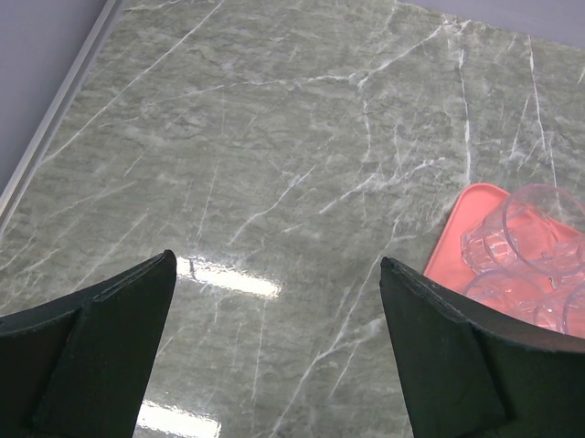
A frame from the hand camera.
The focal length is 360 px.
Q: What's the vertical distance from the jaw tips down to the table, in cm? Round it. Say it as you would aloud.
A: twenty-two centimetres
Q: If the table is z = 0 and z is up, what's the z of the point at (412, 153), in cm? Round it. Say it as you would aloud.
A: zero centimetres
